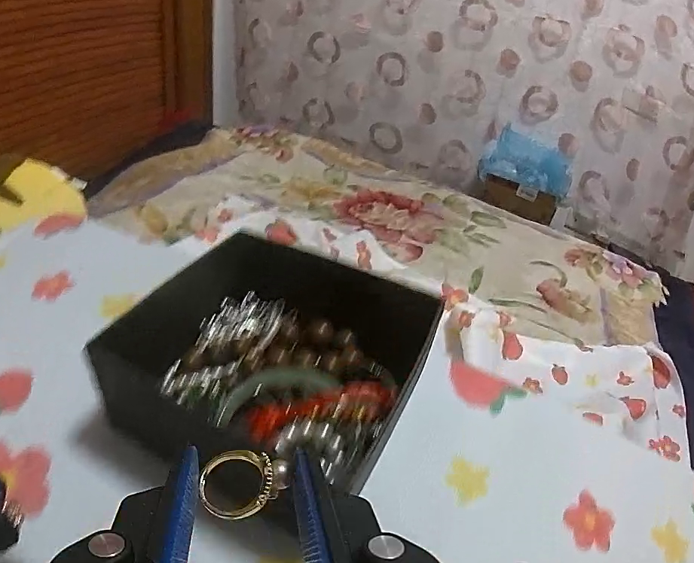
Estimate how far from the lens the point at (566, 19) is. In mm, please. Somewhere near 1506 millimeters.
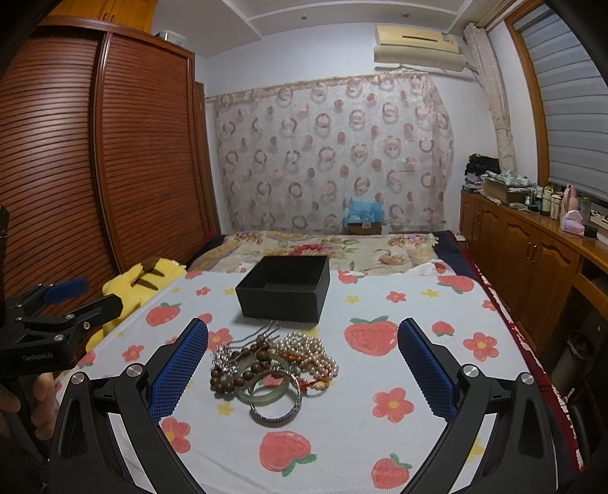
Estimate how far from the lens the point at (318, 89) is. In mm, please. Somewhere near 1778 millimeters.
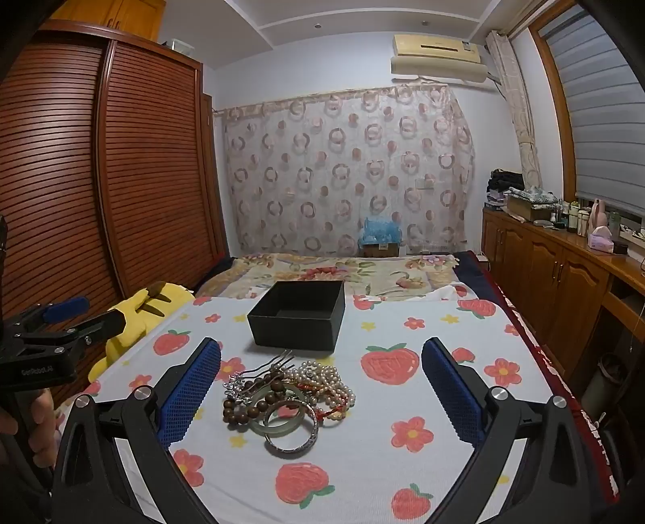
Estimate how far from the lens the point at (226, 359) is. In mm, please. Somewhere near 347 millimeters.
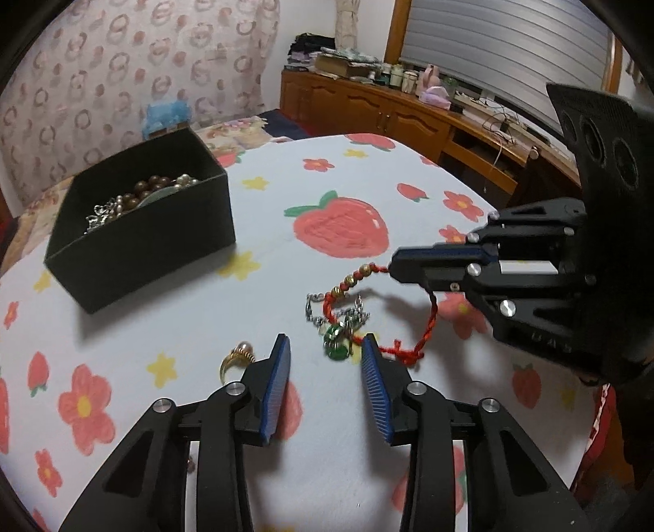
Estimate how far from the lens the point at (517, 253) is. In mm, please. Somewhere near 113 millimeters.
